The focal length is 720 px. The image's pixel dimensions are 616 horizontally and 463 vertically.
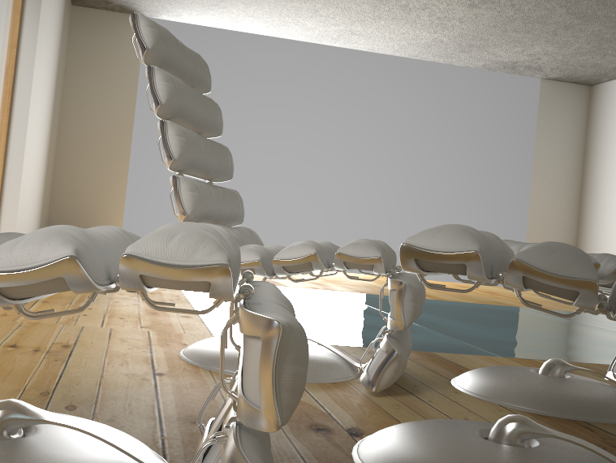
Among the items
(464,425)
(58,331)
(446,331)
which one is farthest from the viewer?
(446,331)

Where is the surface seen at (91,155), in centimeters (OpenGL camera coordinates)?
(-221, 77, -722)

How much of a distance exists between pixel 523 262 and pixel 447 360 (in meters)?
1.58

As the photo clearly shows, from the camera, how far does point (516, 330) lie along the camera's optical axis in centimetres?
384

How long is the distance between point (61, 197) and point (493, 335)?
5.07 meters

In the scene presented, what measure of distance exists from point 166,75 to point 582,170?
297 inches

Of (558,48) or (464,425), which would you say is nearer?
(464,425)

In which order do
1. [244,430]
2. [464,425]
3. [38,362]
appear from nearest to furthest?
[244,430] < [464,425] < [38,362]

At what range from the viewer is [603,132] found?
27.3ft

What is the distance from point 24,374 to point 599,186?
25.5 feet

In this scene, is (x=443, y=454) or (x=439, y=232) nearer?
(x=439, y=232)

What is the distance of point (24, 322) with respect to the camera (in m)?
2.40

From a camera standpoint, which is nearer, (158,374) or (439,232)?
(439,232)

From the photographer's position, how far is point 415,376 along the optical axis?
2205 millimetres

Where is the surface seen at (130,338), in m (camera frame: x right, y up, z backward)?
(-0.57, -0.34, -2.31)

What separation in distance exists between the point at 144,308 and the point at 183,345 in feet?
2.83

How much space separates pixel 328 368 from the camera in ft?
6.62

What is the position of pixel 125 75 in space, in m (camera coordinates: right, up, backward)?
(-1.88, 1.61, -7.29)

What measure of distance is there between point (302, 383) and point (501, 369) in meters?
1.47

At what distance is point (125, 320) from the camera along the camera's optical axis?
8.80 feet

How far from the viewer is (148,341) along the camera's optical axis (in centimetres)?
229

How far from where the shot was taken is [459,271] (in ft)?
3.76

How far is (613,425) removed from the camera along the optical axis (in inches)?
72.6
